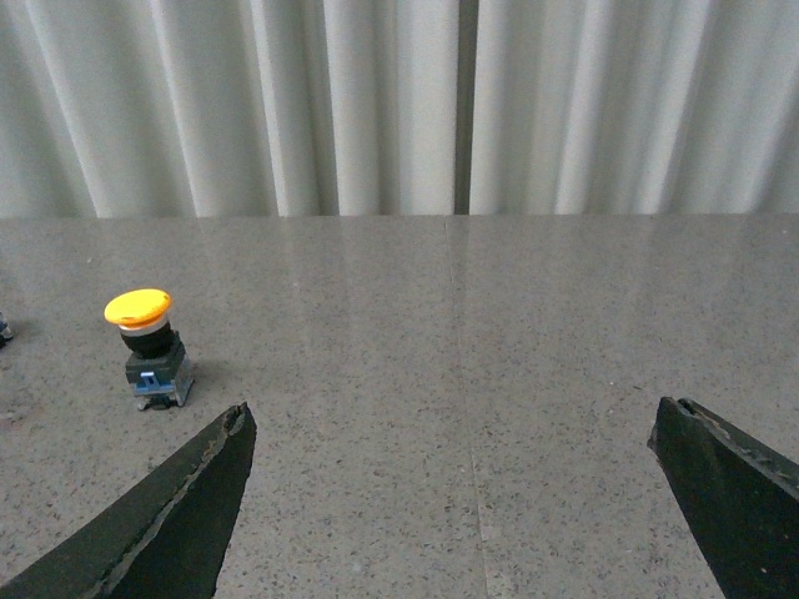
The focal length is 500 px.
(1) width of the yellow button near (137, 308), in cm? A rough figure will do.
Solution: 4
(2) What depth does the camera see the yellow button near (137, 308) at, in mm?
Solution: 309
